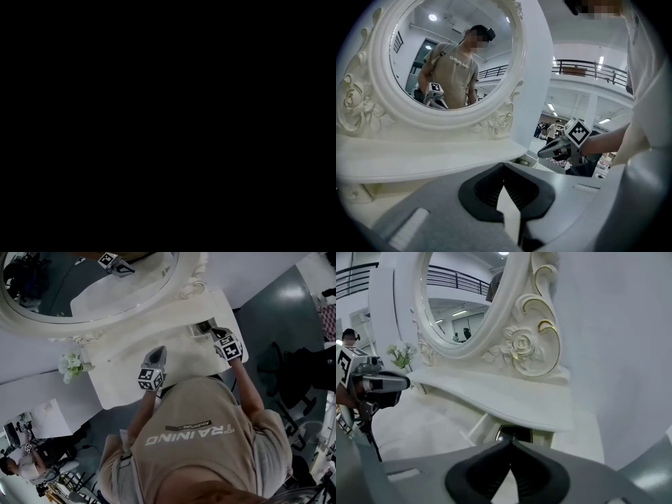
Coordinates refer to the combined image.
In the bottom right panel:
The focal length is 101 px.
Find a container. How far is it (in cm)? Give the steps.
Location: (514, 434)
Edge pixels: (496, 432), (532, 434)
Span in pixels = sqrt((532 - 496)**2 + (434 - 432)**2) = 36 px
Actual span ~ 7.2 cm
Distance from the camera = focal length * actual span / span in pixels = 101 * 7.2 / 36 = 20.2 cm
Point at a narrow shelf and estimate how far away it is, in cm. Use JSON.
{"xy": [496, 395], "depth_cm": 23.1}
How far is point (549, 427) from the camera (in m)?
0.155
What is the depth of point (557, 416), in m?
0.170
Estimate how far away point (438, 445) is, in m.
0.209
